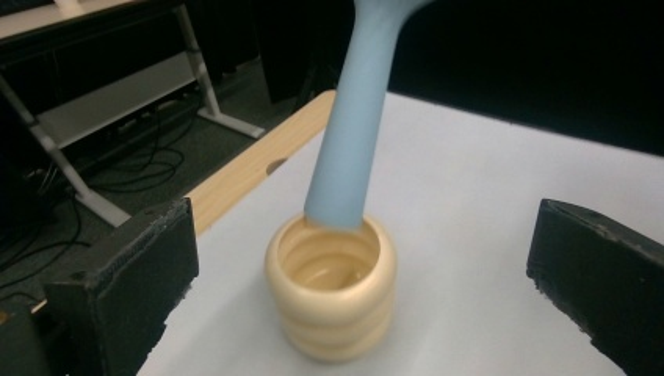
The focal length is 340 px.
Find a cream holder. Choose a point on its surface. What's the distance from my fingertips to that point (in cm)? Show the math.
Where the fingertips would meet: at (360, 210), depth ≈ 11.4 cm
Cream holder: at (331, 265), depth ≈ 32.0 cm
Ahead = object depth - fingertip depth = 32.0 - 11.4 = 20.6 cm
Right of the fingertips ≈ -1.0 cm
Down from the fingertips ≈ 6.5 cm
Distance = √(ahead² + right² + down²) = √(20.6² + (-1.0)² + 6.5²) = 21.6 cm
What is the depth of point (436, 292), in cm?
33.4
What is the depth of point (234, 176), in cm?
51.4
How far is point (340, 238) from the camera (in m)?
0.301
